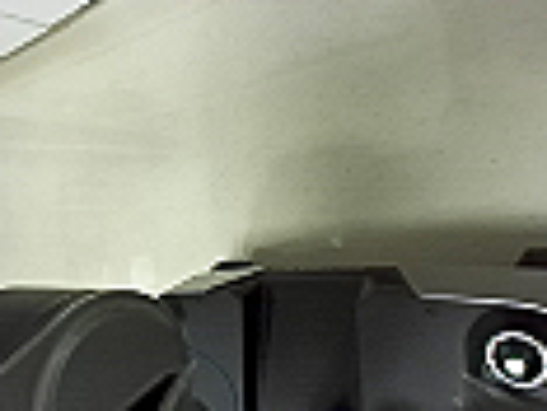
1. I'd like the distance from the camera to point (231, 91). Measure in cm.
100.6
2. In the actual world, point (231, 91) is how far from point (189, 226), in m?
0.367
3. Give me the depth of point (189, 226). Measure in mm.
1113
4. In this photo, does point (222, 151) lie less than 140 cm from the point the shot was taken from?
Yes
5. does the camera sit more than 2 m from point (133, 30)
No
